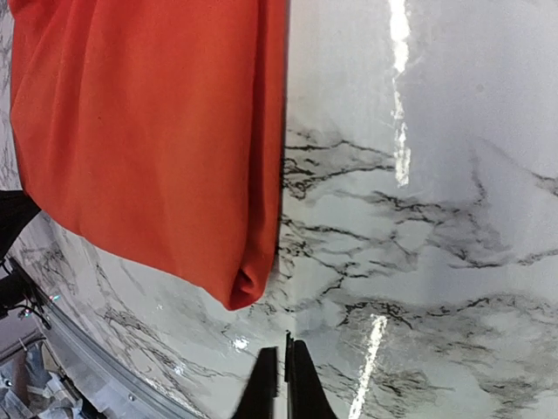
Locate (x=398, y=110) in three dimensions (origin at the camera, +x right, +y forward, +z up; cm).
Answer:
(3.2, 7.0, 2.5)

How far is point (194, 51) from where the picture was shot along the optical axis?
0.084 metres

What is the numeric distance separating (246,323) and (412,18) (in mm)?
128

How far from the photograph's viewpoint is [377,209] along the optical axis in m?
0.081

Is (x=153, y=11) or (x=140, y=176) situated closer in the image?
(x=153, y=11)

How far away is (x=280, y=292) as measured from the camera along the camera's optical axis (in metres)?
0.110

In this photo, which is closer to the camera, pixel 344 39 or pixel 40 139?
pixel 344 39

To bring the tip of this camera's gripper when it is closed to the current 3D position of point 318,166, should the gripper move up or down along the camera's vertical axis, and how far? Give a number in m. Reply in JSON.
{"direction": "up", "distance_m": 0.064}

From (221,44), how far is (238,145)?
3.1 centimetres

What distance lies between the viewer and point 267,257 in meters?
0.102

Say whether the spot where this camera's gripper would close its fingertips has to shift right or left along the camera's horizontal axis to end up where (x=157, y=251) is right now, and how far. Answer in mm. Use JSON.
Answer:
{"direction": "left", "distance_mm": 53}

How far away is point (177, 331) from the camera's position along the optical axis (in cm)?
16.1

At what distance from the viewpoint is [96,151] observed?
0.411ft

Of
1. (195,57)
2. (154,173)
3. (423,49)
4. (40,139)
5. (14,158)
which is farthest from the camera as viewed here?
(14,158)

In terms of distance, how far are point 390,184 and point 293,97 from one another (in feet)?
0.120

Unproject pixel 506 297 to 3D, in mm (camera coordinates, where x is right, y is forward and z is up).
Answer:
(70, 68, -27)

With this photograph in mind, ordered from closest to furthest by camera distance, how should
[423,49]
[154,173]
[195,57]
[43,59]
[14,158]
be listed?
[423,49] → [195,57] → [154,173] → [43,59] → [14,158]

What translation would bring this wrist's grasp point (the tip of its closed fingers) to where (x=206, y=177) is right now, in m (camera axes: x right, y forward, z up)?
(-0.022, 0.001, 0.061)

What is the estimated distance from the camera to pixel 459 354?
80mm

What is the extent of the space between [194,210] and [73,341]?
448 millimetres

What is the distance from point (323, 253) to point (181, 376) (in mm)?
160

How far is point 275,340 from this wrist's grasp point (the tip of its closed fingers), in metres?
0.027

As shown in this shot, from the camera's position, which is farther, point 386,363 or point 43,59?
point 43,59

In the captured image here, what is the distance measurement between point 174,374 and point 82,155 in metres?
0.163

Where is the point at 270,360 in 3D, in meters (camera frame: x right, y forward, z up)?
(0.000, 0.078, -0.043)

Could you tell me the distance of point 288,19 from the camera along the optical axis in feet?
0.245

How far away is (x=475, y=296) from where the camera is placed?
2.88 inches
